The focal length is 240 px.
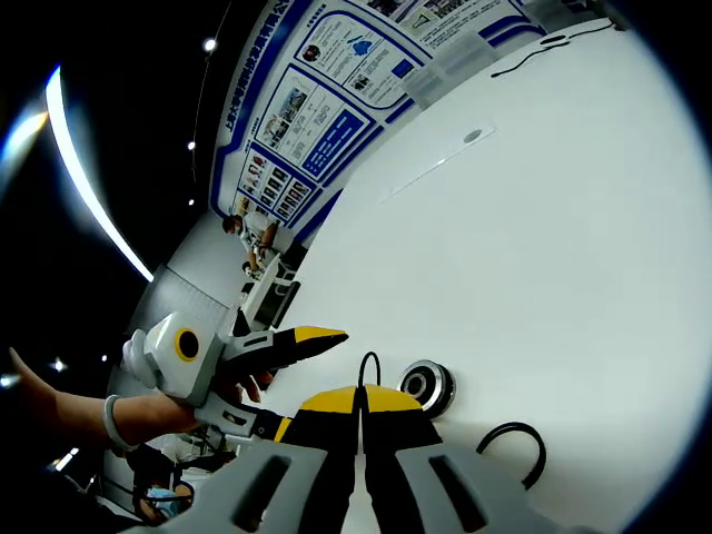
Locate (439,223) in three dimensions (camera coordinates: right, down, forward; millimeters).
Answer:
(99, -65, 277)

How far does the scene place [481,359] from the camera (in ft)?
0.46

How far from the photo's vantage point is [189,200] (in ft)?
10.62

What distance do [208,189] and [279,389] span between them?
174.47 inches

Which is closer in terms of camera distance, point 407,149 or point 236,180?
point 407,149

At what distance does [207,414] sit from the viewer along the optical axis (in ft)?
0.46

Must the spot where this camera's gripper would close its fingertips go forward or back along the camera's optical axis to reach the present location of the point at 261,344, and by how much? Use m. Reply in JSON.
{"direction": "forward", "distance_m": 0.076}

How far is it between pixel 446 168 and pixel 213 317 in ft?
15.32

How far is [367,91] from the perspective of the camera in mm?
1633

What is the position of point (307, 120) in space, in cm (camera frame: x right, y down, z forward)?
(-54.9, -161.8, 203.4)

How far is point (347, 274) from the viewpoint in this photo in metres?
0.43

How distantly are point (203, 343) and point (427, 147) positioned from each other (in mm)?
554

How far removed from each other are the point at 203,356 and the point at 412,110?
225.6 centimetres

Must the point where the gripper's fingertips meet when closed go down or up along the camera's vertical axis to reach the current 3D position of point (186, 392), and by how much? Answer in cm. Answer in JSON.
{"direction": "down", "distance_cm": 3.1}

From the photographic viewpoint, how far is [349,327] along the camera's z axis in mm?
316

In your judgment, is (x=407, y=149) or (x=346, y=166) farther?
(x=346, y=166)

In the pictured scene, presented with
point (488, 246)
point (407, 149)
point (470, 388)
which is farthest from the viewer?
point (407, 149)

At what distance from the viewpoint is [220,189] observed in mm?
3385

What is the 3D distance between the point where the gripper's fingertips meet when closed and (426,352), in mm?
81

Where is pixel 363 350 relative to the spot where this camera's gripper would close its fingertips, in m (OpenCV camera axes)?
(-0.001, 0.025, 0.135)

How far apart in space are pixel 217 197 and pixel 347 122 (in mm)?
2993

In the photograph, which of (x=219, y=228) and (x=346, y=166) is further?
(x=219, y=228)

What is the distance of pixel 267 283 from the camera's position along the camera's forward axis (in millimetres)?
2039

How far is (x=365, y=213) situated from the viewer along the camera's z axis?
1.821 ft

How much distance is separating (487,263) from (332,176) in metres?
2.76

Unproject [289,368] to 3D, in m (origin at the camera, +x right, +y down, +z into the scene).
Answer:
(-0.132, 0.176, 0.405)

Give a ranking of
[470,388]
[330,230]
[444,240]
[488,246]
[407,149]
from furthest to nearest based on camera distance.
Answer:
[330,230], [407,149], [444,240], [488,246], [470,388]
